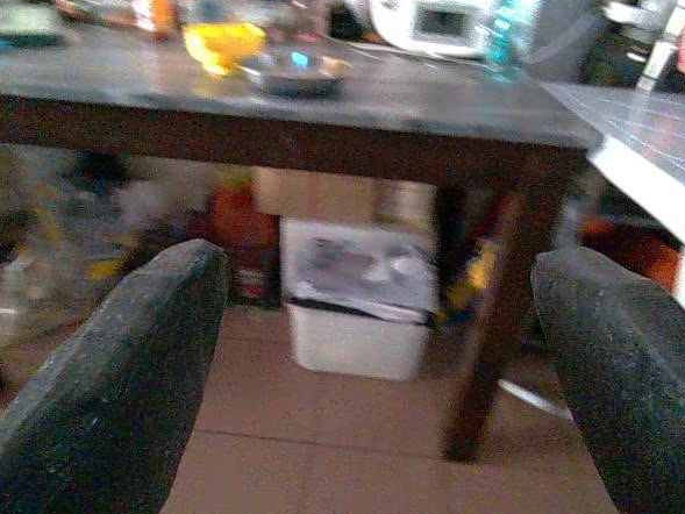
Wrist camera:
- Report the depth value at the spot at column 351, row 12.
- The spot at column 351, row 12 sits about 104.2 cm away.
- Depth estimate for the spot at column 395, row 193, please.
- The spot at column 395, row 193 sits about 117.7 cm away.
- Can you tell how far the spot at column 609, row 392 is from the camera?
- The spot at column 609, row 392 sits about 7.2 cm away.
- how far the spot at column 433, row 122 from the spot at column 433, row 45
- ~40.8 cm
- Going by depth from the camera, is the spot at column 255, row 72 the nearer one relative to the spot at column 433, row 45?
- yes
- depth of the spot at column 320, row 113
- Estimated at 55.9 cm.
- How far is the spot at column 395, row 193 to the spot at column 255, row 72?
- Best guess: 64.4 cm.
